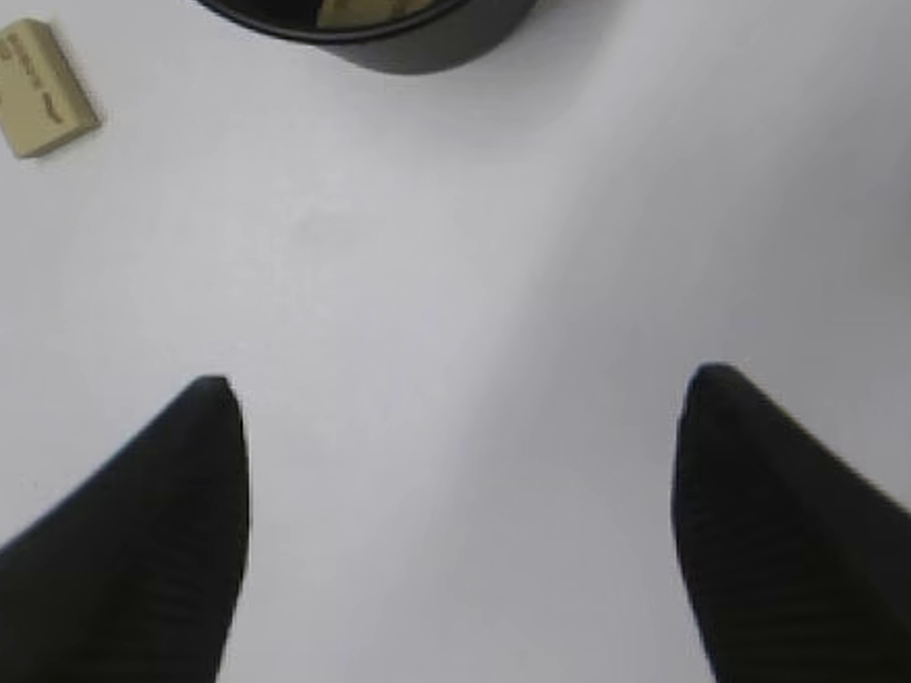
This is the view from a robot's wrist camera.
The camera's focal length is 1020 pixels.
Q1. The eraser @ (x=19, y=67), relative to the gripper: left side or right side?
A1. Left

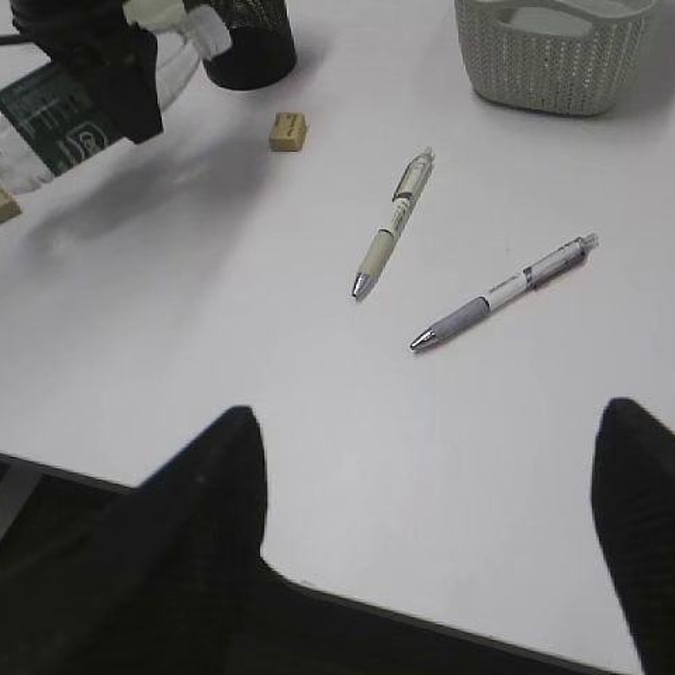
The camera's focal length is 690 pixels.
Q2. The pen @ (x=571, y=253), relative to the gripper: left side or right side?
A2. Right

